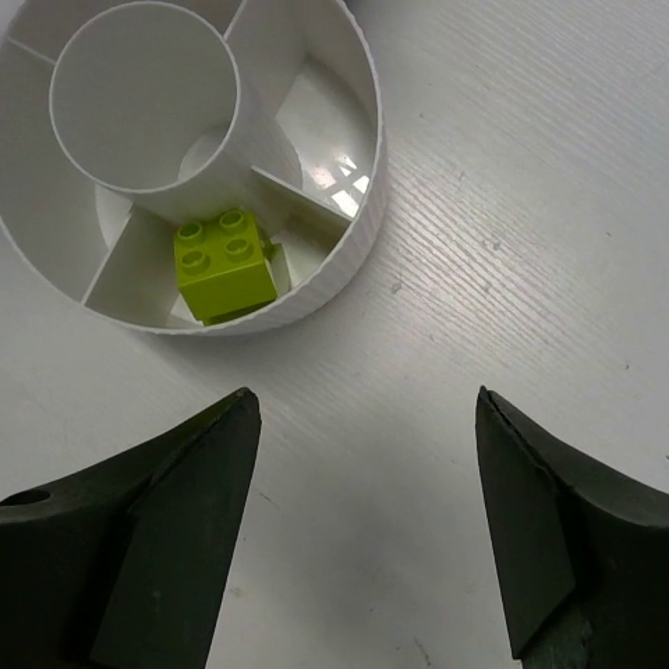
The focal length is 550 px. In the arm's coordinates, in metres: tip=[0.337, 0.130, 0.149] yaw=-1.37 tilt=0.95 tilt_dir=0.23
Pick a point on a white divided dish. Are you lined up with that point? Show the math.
White divided dish: at (365, 211)
Where the gripper would land if lowered vertically: (386, 390)
Error right in the picture ≈ -0.004 m
Error up in the picture ≈ 0.066 m
Picture right, in the arm's axes = (cos(yaw), sin(yaw)) = (cos(-1.37), sin(-1.37)) = (0.199, -0.980)
Picture up, in the arm's axes = (-sin(yaw), cos(yaw)) = (0.980, 0.199)
Move = error right × picture right + error up × picture up = -0.004 × (0.199, -0.980) + 0.066 × (0.980, 0.199) = (0.064, 0.017) m
Target = tip + move = (0.337, 0.130) + (0.064, 0.017) = (0.401, 0.147) m
Length of the move = √(0.064² + 0.017²) = 0.066 m
Lined up (within 0.02 m)? 0.066 ≥ 0.02, so no
